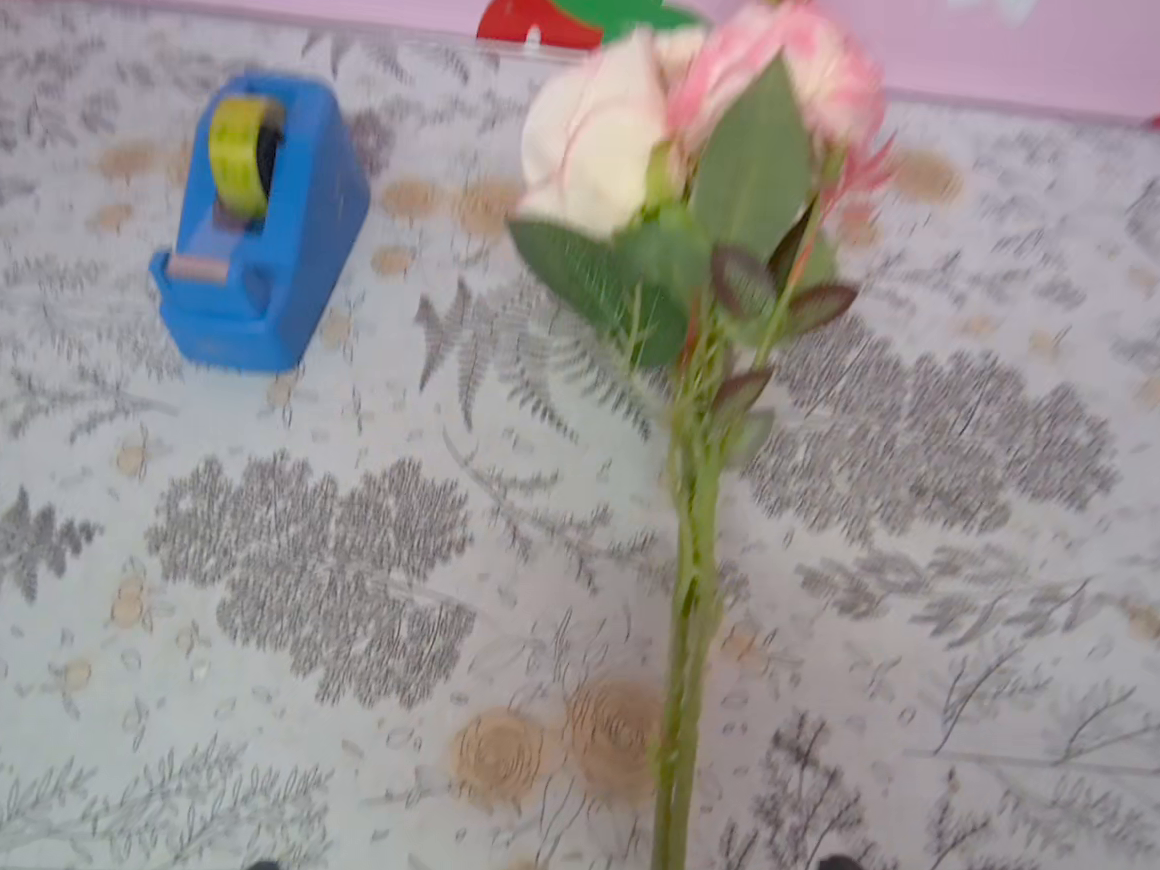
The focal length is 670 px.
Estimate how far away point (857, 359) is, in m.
0.294
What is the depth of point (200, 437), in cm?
27.4
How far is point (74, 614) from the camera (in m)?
0.242
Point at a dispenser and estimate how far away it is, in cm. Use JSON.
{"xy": [257, 236], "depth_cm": 27.7}
